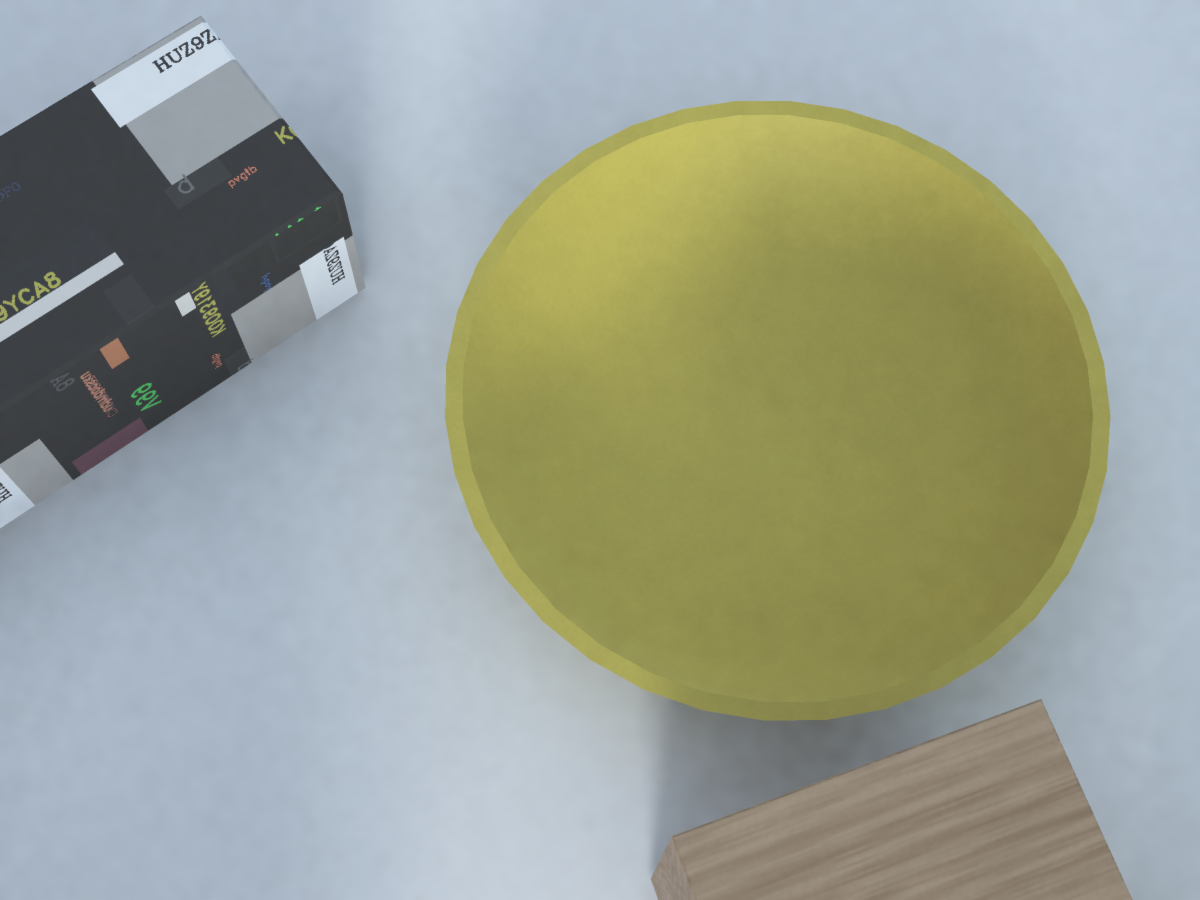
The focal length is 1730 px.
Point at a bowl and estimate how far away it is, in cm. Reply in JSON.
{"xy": [777, 410], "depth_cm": 31.8}
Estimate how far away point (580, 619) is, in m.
0.285
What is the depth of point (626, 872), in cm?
29.3
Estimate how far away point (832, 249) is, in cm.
32.5
